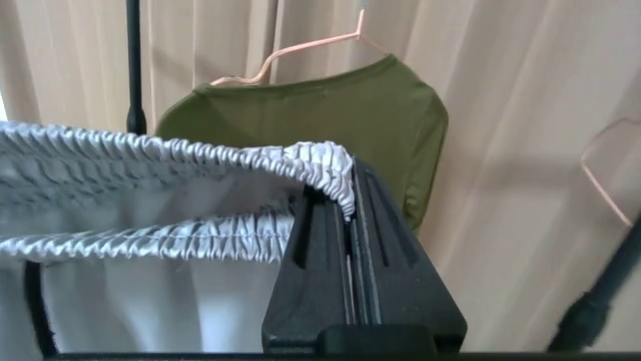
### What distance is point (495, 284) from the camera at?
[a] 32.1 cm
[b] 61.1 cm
b

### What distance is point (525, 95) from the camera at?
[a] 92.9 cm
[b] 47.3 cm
b

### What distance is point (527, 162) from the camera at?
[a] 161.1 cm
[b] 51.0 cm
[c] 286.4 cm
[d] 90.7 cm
b

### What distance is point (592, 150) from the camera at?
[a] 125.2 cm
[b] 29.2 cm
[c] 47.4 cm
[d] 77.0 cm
c

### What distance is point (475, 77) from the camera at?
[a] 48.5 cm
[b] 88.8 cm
a

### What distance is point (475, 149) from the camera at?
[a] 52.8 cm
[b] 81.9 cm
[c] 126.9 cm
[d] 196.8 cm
a

